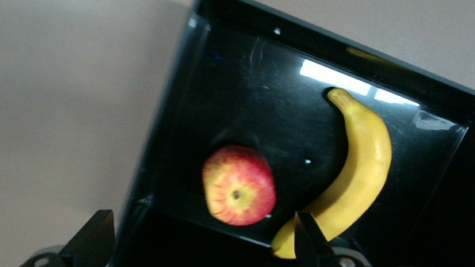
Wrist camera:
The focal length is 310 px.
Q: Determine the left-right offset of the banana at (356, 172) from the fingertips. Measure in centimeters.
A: 14.3 cm to the right
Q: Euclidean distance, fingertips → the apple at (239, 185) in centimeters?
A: 11.2 cm
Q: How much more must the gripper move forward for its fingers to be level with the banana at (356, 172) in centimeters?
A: 14.2 cm
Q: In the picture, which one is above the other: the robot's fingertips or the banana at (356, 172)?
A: the banana at (356, 172)
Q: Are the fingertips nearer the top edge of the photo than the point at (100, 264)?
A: yes
